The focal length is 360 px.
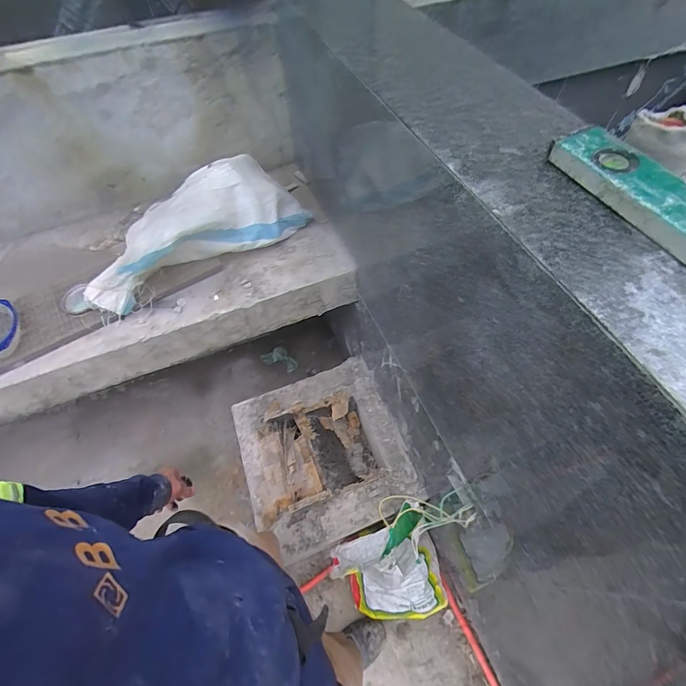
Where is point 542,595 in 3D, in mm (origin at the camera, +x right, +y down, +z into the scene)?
(617, 783, 1100)

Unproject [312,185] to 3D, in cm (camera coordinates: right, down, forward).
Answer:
(-8.5, -44.1, 99.5)

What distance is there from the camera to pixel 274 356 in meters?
1.550

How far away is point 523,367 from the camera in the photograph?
16.14 inches

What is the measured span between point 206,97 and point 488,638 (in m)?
1.618

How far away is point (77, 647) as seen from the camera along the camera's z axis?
185mm

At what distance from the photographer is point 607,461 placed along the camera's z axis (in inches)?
13.39

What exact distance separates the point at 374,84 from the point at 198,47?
1.649 ft

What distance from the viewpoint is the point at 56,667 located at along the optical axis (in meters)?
0.171

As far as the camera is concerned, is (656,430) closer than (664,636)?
Yes

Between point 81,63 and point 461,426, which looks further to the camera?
point 81,63

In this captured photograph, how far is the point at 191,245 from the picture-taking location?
0.822 meters

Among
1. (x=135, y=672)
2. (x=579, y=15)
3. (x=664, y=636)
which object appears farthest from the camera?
(x=579, y=15)

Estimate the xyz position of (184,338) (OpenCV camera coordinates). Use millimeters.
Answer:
(-371, -11, 831)

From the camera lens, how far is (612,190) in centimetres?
35.0

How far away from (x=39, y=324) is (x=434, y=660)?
138.2 cm

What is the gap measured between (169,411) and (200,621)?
133.2 centimetres

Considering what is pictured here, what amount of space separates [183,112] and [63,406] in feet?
4.212

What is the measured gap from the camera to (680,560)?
0.302 meters

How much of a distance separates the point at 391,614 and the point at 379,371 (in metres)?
0.716

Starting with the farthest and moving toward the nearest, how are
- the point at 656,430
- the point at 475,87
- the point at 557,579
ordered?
1. the point at 557,579
2. the point at 475,87
3. the point at 656,430

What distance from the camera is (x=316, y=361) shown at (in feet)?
5.140
